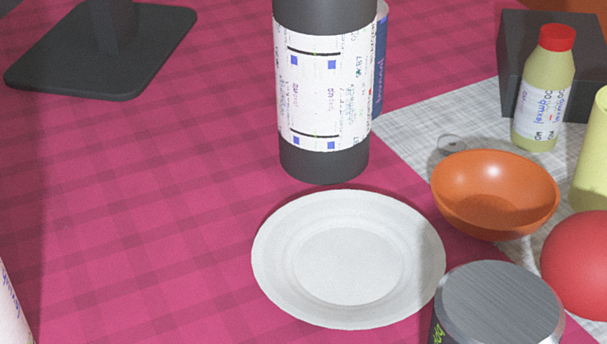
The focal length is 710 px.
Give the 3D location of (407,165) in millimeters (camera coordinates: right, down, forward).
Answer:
(100, -7, 682)

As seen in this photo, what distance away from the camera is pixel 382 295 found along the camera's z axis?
1.805ft

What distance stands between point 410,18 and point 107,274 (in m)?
0.532

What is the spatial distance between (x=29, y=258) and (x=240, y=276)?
0.180 meters

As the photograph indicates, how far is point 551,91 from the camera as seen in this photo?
64.6 cm

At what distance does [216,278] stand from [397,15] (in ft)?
1.628

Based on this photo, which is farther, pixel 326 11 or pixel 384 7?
pixel 384 7

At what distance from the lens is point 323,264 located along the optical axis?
57.7cm

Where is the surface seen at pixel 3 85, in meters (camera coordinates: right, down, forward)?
(-0.342, -0.098, 0.807)

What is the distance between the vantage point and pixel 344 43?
22.43 inches

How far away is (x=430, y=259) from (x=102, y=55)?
1.577 ft

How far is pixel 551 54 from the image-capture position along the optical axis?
2.077 ft

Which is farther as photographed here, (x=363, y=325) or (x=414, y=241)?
(x=414, y=241)

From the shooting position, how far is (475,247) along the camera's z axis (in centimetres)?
59.5

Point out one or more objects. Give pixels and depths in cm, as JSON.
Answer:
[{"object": "monitor", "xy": [105, 56], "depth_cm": 83.4}, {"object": "plate", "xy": [348, 259], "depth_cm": 58.1}, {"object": "bowl", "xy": [494, 193], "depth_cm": 63.8}, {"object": "bottle", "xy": [544, 90], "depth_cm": 64.8}]

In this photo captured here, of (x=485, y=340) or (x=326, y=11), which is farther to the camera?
(x=326, y=11)

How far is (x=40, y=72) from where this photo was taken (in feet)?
2.652

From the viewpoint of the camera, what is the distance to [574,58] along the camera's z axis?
2.393 ft
